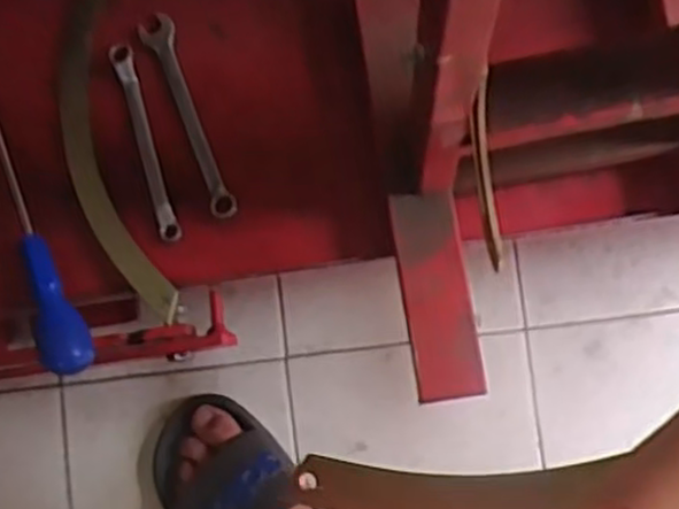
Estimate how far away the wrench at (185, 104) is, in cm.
57.3
